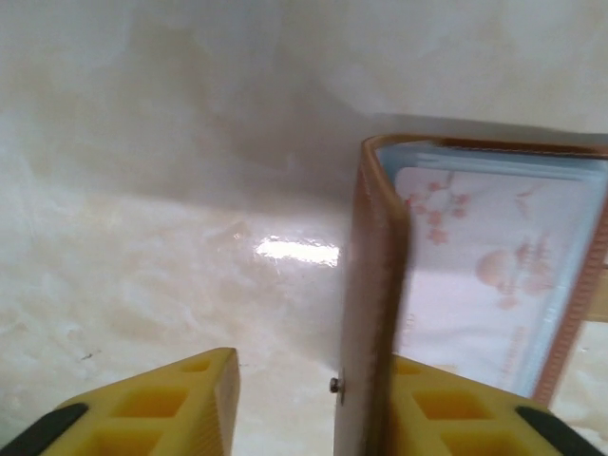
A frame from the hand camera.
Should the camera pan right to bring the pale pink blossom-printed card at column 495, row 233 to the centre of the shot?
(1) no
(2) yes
(2)
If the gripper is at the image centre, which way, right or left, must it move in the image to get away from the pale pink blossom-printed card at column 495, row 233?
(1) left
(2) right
(1)
